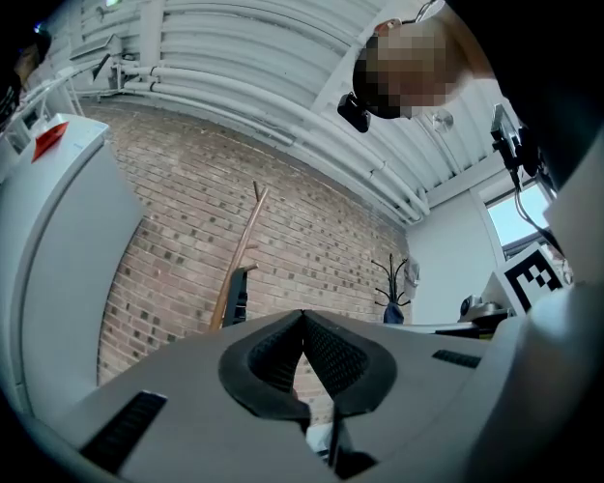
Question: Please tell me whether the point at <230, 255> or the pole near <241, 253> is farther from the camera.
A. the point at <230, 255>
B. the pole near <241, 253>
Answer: A

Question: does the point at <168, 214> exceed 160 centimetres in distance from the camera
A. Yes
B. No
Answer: B

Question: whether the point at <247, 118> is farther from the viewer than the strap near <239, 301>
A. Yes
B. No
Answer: A

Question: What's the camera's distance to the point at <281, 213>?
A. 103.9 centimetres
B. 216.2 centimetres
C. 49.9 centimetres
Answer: A

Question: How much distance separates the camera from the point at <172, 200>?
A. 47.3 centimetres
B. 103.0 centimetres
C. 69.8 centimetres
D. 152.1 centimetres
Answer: C

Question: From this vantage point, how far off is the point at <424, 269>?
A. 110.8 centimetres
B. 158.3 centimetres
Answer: B

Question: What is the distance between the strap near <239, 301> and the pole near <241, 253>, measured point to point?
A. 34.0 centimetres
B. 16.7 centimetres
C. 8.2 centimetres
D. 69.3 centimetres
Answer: B

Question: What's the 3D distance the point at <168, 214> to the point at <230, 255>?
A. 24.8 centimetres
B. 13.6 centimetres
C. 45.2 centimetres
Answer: C

